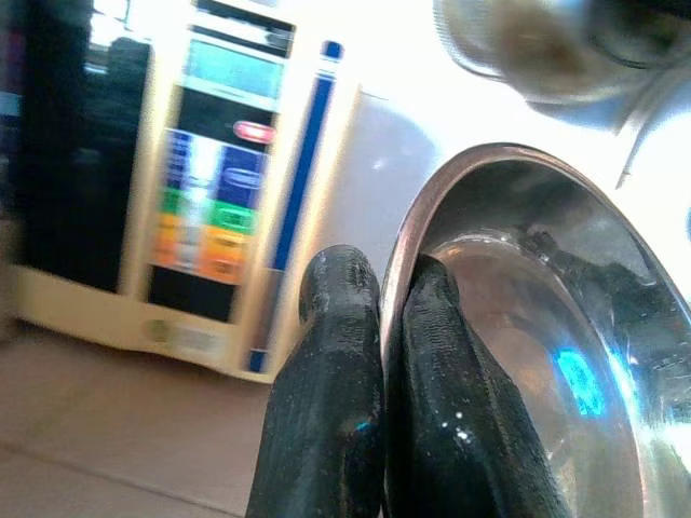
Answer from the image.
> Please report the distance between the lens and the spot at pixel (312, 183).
about 12.2 inches
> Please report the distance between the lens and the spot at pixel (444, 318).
about 2.9 inches
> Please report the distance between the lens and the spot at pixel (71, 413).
about 11.5 inches
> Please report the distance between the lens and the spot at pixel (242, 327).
about 13.2 inches
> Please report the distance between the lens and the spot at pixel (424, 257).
about 3.8 inches
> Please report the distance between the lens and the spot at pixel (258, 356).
about 13.5 inches
